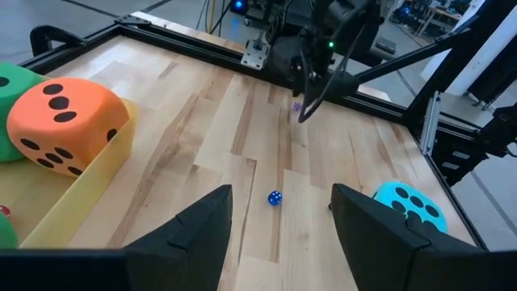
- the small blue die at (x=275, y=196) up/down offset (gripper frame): Down: 123 mm
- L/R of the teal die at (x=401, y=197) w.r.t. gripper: Right
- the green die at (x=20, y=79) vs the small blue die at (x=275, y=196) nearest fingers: The small blue die
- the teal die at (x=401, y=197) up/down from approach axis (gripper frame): Down: 104 mm
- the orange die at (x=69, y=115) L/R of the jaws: Left
